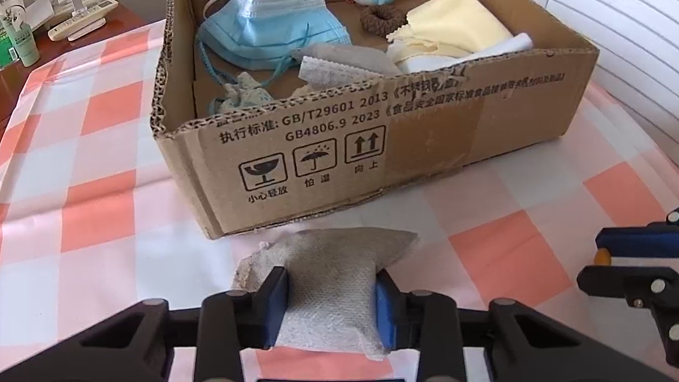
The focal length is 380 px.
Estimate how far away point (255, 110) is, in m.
0.144
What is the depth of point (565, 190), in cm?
21.3
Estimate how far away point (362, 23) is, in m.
0.310
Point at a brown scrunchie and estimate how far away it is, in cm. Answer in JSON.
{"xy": [384, 19], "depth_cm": 32.4}
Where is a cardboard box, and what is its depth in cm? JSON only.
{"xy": [287, 159], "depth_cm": 16.7}
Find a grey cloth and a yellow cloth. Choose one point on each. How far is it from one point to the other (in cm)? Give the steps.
Grey cloth: at (333, 267), depth ≈ 14.8 cm
Yellow cloth: at (452, 23), depth ≈ 25.9 cm
Offset in the image plane ≈ 18.0 cm
Depth offset = 25.9 - 14.8 = 11.1 cm
Total distance = sqrt(offset in the image plane^2 + depth offset^2) = sqrt(18.0^2 + 11.1^2) = 21.1 cm
